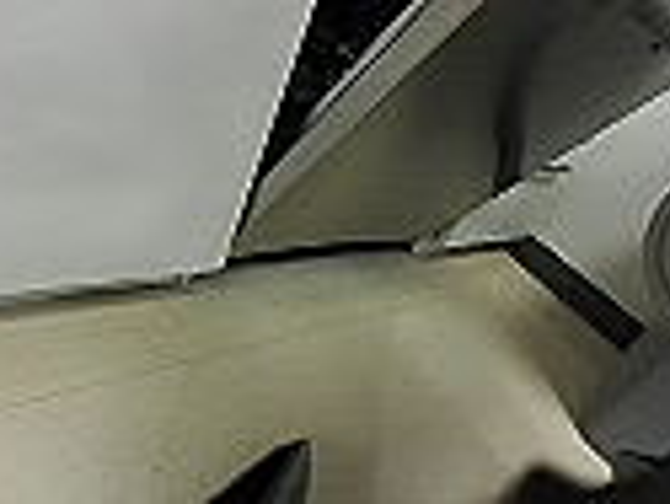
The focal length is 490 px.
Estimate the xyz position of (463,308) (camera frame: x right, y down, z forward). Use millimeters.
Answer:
(349, 153, 1295)

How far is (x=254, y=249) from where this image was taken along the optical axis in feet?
2.982

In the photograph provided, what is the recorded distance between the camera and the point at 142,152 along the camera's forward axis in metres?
0.640

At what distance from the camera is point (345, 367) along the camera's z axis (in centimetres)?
94.5

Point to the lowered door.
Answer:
(442, 147)

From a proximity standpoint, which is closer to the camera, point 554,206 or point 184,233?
point 184,233

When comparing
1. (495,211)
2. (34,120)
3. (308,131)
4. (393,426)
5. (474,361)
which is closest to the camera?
(34,120)

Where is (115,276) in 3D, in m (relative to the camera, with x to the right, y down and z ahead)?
(-0.325, 0.036, 0.762)

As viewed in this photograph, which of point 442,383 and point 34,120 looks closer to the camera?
point 34,120

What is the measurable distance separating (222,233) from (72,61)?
33.5 centimetres

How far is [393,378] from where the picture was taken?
0.973 meters

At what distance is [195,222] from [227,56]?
26.5 centimetres

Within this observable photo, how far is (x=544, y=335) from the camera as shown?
1346 mm

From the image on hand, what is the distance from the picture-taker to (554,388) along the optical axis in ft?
3.787

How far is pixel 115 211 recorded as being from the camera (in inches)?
26.93

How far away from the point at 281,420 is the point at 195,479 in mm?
159

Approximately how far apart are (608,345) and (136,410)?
1339 mm

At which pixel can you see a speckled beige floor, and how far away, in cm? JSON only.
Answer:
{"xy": [265, 388], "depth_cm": 83.7}

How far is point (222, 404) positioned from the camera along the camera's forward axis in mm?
785
